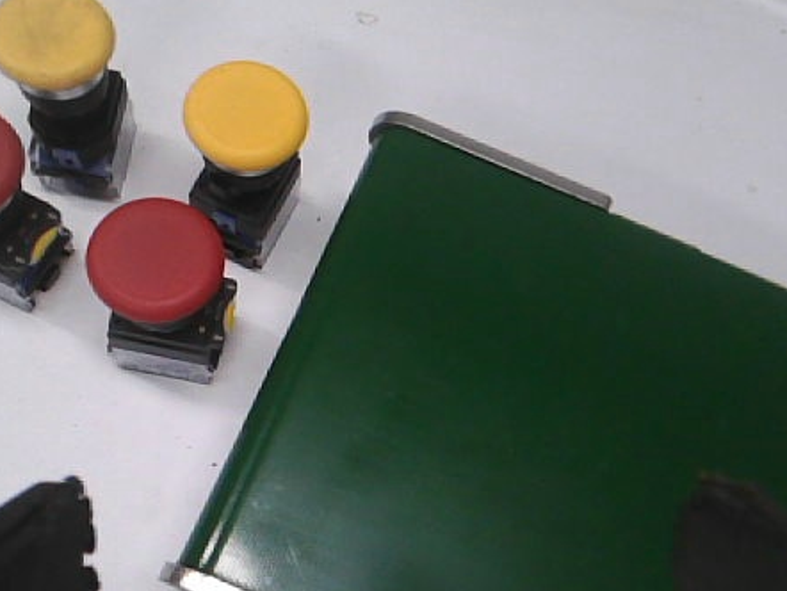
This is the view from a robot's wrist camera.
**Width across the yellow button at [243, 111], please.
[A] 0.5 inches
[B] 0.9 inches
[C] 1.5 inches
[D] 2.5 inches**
C

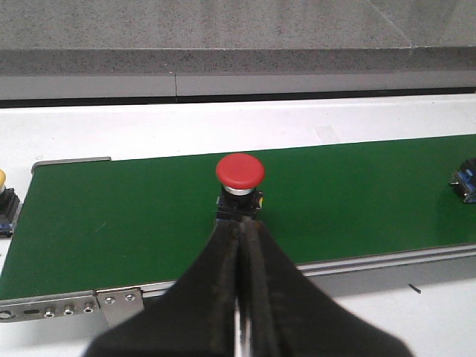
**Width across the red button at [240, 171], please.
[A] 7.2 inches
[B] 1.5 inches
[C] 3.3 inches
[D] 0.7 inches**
B

